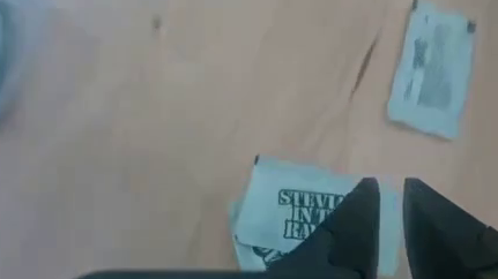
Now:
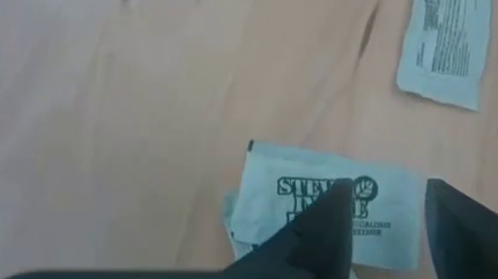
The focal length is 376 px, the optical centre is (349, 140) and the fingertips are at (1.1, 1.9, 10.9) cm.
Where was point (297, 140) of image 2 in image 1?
[297, 157]
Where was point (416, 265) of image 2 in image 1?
[394, 273]
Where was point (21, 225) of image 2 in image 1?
[48, 224]
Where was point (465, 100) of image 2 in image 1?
[446, 131]
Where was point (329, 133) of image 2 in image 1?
[326, 152]
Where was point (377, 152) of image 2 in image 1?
[367, 171]
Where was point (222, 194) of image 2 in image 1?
[227, 203]
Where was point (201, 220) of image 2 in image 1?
[208, 225]
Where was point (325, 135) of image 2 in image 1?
[321, 154]
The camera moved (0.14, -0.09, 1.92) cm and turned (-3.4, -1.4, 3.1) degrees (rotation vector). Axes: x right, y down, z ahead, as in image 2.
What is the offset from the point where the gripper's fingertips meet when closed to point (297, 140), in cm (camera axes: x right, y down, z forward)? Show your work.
In image 1: (297, 157)
Lens distortion: small
Without the rotation = (297, 157) rotated by (3.4, 1.4, -3.1) degrees = (307, 137)
Shift in x = 307 - 297 = 10 px
Pixels from centre = 307 - 349 = -42 px
Depth = (focal length × move right - pixels from centre × move ahead) / shift = (376 × 0.14 - (-42) × 1.92) / 10 = (52.64 - (-80.64)) / 10 = 133.28 / 10 = 13.3 cm
Right of the camera = (x - centre x) × depth / focal length = (297 - 349) × 13.3 / 376 = -1.8 cm
Down from the camera = (y - centre y) × depth / focal length = (140 - 140) × 13.3 / 376 = 0.0 cm
Offset = (right, down, depth) - fingertips = (-1.8, 0.0, 13.3) - (1.1, 1.9, 10.9) = (-2.9, -1.9, 2.4) cm
Would the fingertips close on that exact spot? no
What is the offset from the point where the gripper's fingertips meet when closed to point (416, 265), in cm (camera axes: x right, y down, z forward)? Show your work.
In image 1: (394, 273)
Lens distortion: small
Without the rotation = (394, 273) rotated by (3.4, 1.4, -3.1) degrees = (409, 246)
Shift in y = 246 - 265 = -19 px
Pixels from centre = 246 - 140 = 106 px
Depth = (focal length × move down - pixels from centre × move ahead) / shift = (376 × (-0.09) - 106 × 1.92) / (-19) = (-33.84 - 203.52) / (-19) = -237.36 / (-19) = 12.5 cm
Right of the camera = (x - centre x) × depth / focal length = (416 - 349) × 12.5 / 376 = 2.2 cm
Down from the camera = (y - centre y) × depth / focal length = (265 - 140) × 12.5 / 376 = 4.2 cm
Offset = (right, down, depth) - fingertips = (2.2, 4.2, 12.5) - (1.1, 1.9, 10.9) = (1.1, 2.3, 1.6) cm
Would the fingertips close on that exact spot? no
